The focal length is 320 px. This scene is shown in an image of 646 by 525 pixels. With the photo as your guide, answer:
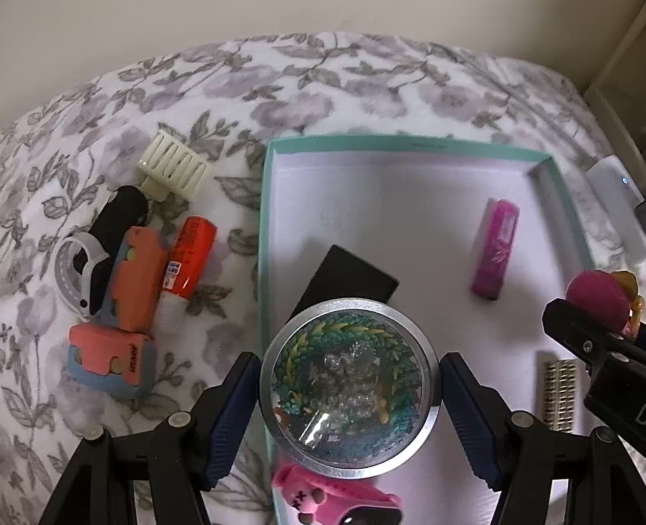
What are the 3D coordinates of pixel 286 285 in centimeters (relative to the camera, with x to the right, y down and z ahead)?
(-2.3, 1.4, 19.2)

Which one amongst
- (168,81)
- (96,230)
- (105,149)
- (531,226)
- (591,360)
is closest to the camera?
(591,360)

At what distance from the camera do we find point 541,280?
0.630 ft

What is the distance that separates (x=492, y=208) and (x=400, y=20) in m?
0.282

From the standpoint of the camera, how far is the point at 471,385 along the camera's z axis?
85 mm

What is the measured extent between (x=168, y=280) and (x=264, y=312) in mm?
68

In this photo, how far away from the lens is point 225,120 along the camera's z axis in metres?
0.246

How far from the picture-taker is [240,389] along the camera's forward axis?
91 millimetres

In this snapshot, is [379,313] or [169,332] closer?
[379,313]

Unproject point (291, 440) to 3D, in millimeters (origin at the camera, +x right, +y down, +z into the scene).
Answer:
(-12, 61, 95)

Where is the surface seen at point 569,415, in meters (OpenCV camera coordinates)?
(0.162, 0.101, 0.141)

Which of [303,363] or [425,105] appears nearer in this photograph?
[303,363]

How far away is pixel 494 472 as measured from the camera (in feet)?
0.182

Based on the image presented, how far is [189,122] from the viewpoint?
24.6cm

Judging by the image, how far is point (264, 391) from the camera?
100 mm

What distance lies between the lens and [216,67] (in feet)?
0.922

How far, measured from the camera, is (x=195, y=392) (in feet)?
0.559

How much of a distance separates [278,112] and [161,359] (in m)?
0.215

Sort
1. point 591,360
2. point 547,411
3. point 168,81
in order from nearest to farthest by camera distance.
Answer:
point 591,360 < point 547,411 < point 168,81

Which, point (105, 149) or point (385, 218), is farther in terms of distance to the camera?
point (105, 149)

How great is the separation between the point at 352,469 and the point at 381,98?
28.2 centimetres

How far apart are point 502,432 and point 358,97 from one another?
27.6 centimetres

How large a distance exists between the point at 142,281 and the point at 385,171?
0.185m
